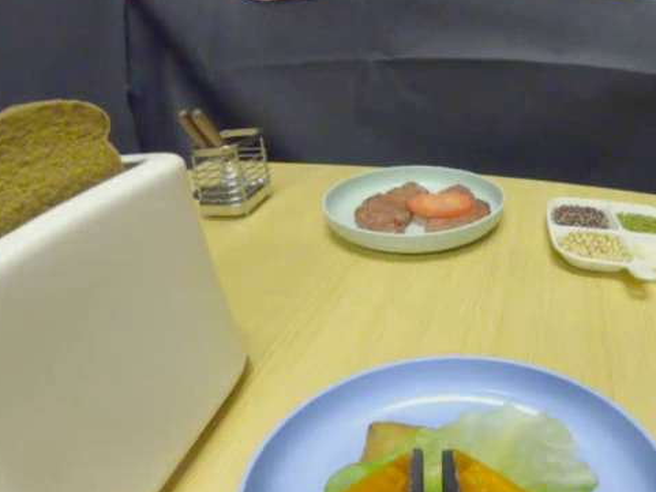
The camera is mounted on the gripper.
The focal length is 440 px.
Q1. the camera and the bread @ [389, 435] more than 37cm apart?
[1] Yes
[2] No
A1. [2]

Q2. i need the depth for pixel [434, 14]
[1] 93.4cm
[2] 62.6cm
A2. [2]

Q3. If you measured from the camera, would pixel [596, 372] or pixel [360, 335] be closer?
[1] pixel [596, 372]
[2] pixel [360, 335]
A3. [1]

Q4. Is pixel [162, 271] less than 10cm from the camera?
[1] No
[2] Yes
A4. [1]

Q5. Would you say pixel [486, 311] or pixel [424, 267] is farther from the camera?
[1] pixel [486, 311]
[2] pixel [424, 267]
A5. [2]

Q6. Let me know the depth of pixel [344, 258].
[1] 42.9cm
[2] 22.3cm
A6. [1]

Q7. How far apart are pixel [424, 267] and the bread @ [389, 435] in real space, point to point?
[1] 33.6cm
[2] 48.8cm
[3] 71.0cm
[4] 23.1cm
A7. [4]

